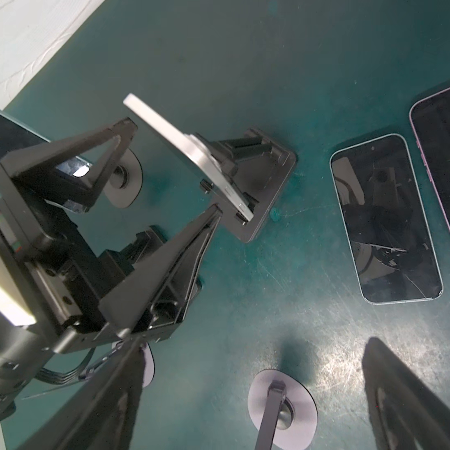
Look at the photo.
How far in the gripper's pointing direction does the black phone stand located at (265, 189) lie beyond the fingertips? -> Around 22.2 centimetres
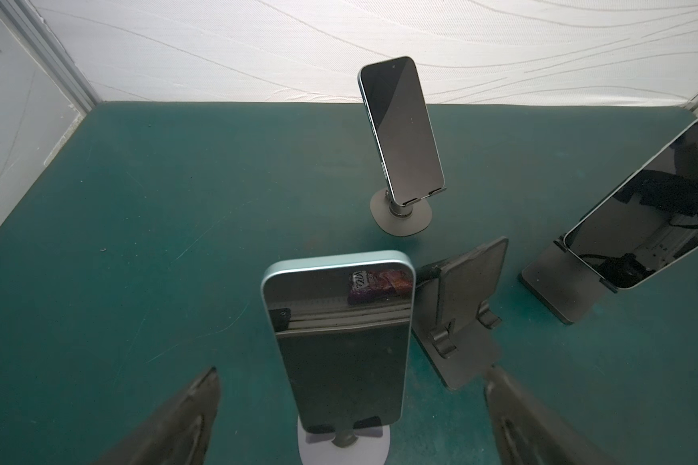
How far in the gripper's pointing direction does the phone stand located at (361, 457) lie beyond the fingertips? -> Around 6.4 centimetres
